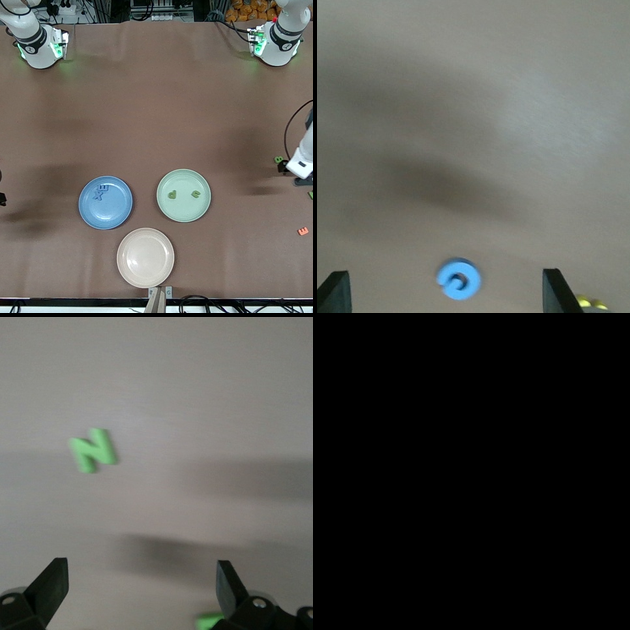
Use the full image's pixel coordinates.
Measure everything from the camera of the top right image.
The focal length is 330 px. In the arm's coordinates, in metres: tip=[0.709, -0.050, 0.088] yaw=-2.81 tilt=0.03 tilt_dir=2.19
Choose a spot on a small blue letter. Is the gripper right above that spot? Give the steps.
Small blue letter: pixel (458, 278)
Where the gripper would land: (452, 214)
Gap right in the picture ≈ 0.005 m
Gap up in the picture ≈ -0.051 m
Picture right, in the arm's axes = (cos(yaw), sin(yaw)) = (cos(-2.81), sin(-2.81)) = (-0.946, -0.326)
Picture up, in the arm's axes = (-sin(yaw), cos(yaw)) = (0.326, -0.946)
Move = gap right * picture right + gap up * picture up = 0.005 * (-0.946, -0.326) + (-0.051) * (0.326, -0.946) = (-0.021, 0.047) m
Target = tip + move = (0.709, -0.050) + (-0.021, 0.047) = (0.688, -0.003) m
Length of the move = sqrt((-0.021)^2 + 0.047^2) = 0.051 m
Lined up (within 0.02 m)? 0.051 >= 0.02, so no
